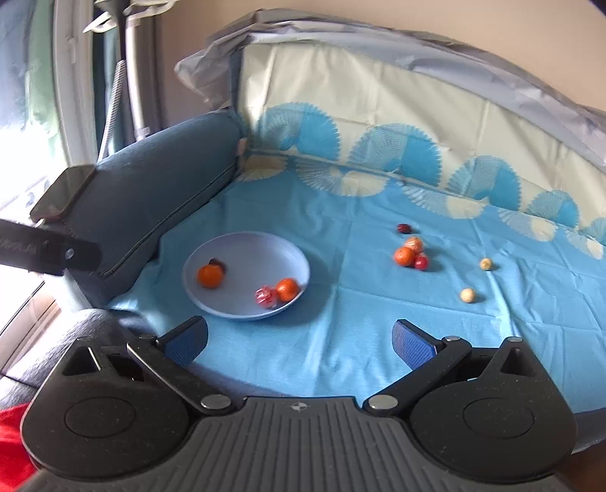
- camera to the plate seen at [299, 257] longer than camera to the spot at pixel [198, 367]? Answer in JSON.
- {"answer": true}
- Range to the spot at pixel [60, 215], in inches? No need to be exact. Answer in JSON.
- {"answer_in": 11}
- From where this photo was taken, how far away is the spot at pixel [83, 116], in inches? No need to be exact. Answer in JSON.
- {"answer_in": 31}
